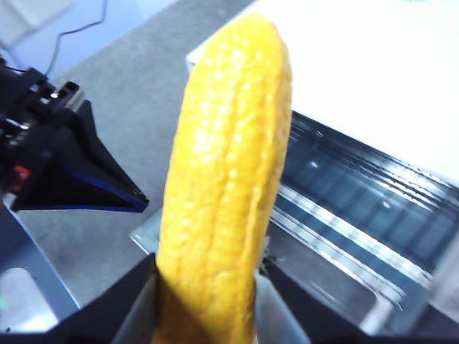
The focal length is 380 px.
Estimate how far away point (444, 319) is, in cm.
39.0
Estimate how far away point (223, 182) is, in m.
0.102
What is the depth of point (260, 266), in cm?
10.8
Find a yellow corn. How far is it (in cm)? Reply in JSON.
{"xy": [225, 182], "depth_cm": 10.2}
